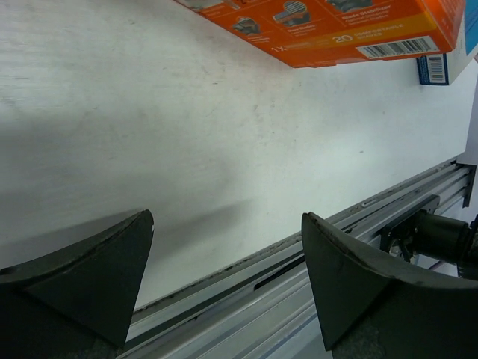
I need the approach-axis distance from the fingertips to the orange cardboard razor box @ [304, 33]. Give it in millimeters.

73 millimeters

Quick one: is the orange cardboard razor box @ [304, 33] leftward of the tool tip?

no

